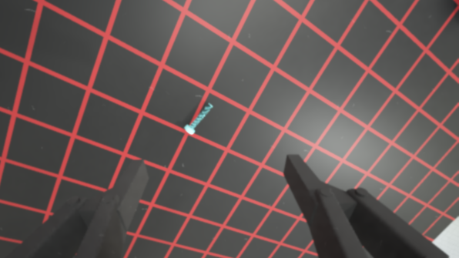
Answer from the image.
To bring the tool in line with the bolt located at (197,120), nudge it left.
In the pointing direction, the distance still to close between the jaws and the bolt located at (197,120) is 102 mm.
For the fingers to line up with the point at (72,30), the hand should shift 125 mm left.
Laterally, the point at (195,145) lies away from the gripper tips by 20 mm left.
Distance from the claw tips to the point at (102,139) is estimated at 154 mm.
